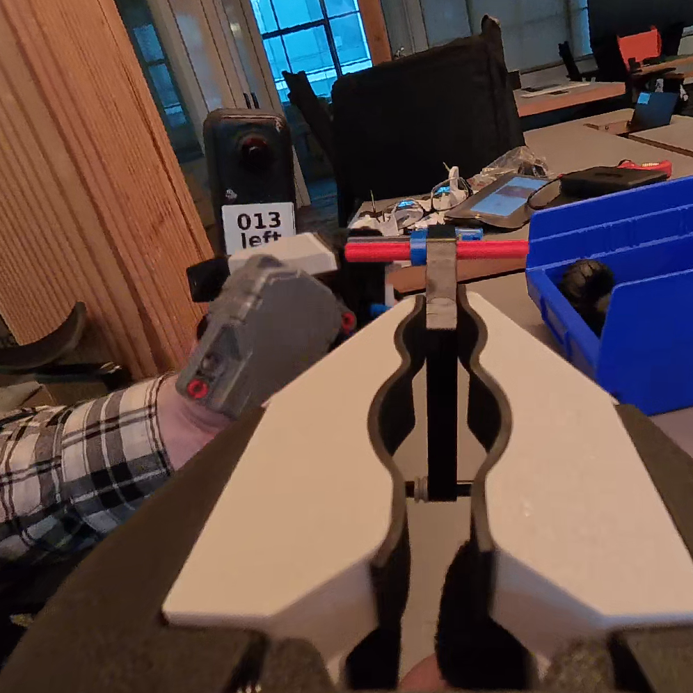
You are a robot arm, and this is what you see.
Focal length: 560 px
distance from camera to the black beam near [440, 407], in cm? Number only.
14.0
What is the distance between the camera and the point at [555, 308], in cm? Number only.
41.5
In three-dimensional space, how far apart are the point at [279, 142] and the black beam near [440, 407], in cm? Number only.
22.3
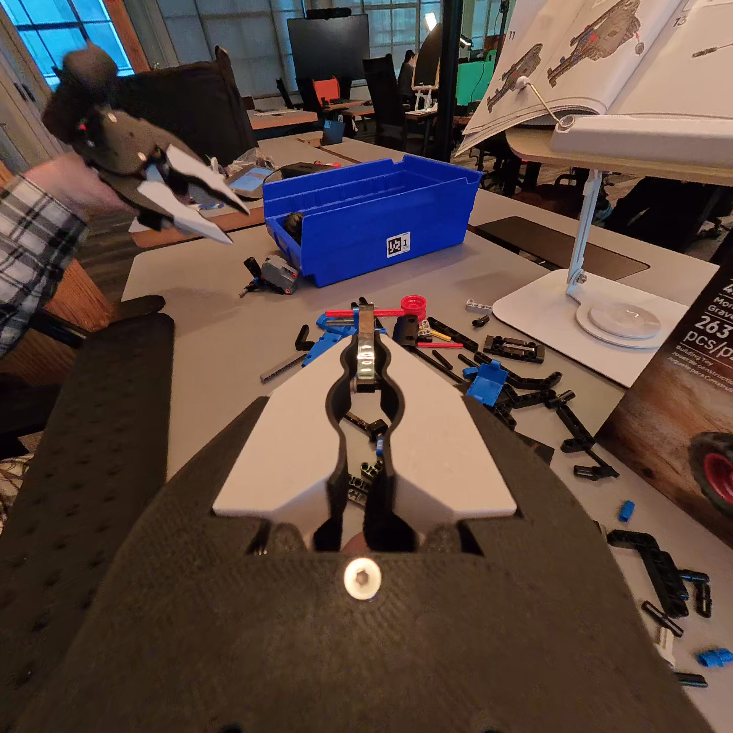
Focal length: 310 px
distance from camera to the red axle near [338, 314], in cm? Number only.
35.9
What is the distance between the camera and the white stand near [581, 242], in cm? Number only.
33.1
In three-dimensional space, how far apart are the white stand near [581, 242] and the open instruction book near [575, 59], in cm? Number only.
15.4
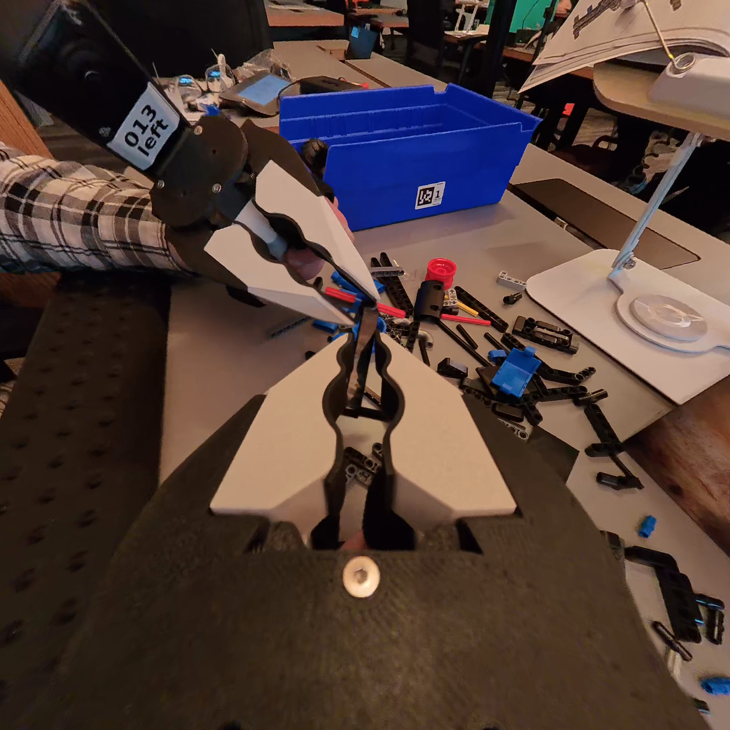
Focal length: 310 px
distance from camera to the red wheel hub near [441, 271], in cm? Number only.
33.2
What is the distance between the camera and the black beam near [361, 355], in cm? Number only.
14.6
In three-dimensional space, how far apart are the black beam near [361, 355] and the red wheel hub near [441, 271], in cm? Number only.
22.6
